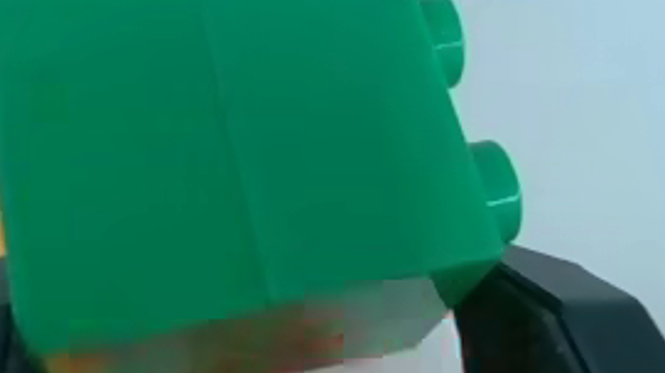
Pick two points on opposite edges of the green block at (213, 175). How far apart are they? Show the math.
True size ≈ 3.9 cm
Edge pixels: (2, 211), (462, 134)
Size in pixels = √((462 - 2)² + (211 - 134)²) = 466 px
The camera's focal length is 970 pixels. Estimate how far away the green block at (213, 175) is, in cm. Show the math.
Distance from the camera = focal length · true size / size in pixels = 970 · 3.9 / 466 = 8.1 cm
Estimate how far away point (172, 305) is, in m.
0.075
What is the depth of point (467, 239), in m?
0.078
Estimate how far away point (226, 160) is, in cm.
8.0
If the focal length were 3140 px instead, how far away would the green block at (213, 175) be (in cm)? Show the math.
Distance from the camera = focal length · true size / size in pixels = 3140 · 3.9 / 466 = 26.3 cm
